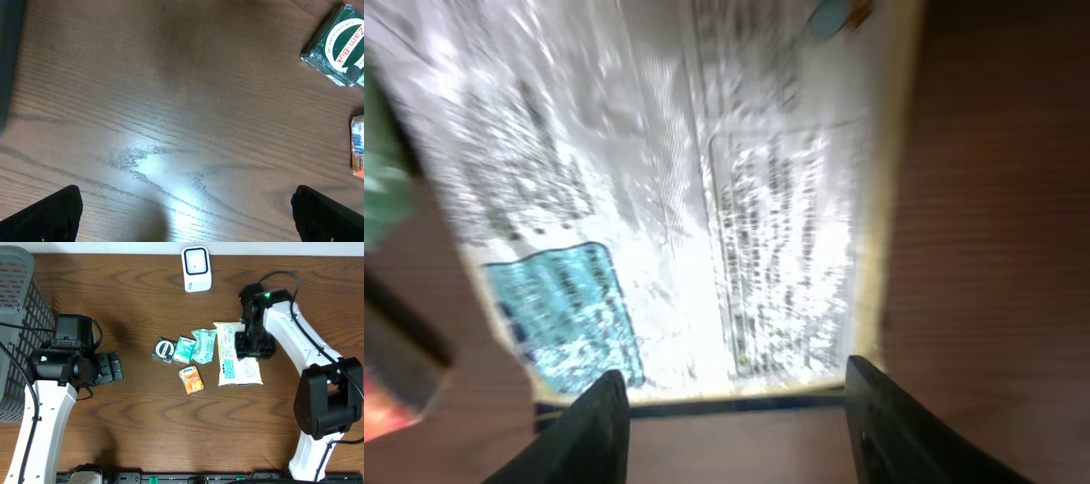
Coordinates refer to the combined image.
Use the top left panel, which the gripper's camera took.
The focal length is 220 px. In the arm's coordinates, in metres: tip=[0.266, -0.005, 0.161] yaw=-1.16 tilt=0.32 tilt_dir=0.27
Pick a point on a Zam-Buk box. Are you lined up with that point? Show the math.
Zam-Buk box: pixel (345, 45)
Spot straight below the gripper: (177, 129)
Gap right in the picture ≈ 0.178 m
Gap up in the picture ≈ 0.096 m
Picture right, in the arm's axes = (cos(yaw), sin(yaw)) = (cos(-1.16), sin(-1.16)) = (0.399, -0.917)
Picture up, in the arm's axes = (-sin(yaw), cos(yaw)) = (0.917, 0.399)
Move = gap right * picture right + gap up * picture up = 0.178 * (0.399, -0.917) + 0.096 * (0.917, 0.399) = (0.159, -0.125) m
Goal = tip + move = (0.266, -0.005) + (0.159, -0.125) = (0.425, -0.130) m
Length of the move = sqrt(0.159^2 + (-0.125)^2) = 0.202 m
Lined up (within 0.02 m)? 0.202 >= 0.02, so no
